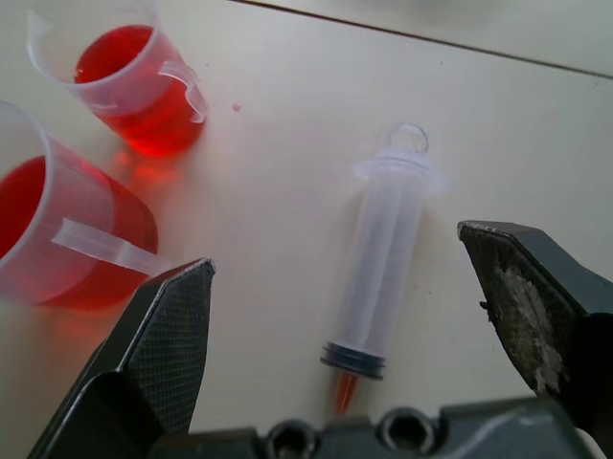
At what distance from the camera does the surface at (244,32) appear (mm)?
=> 267 mm.
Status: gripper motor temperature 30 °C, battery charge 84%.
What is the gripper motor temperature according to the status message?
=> The gripper motor temperature is 30 °C.
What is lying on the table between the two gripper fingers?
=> A clear plastic syringe is lying on the table between the gripper fingers.
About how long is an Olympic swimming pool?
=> 50 metres
i need the depth for the syringe @ (383,268)
(Unit: mm)
=> 211 mm.
What distance separates the surface at (491,264) from the camera (mm)?
=> 84 mm.
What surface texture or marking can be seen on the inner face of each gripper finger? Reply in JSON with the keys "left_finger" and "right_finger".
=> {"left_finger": "fine grid-like texture", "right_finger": "worn, pale scuffed patch"}
How far back from the lens is the surface at (216,206) (mm)?
=> 235 mm.
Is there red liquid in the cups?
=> Yes, the cups have red liquid in them.
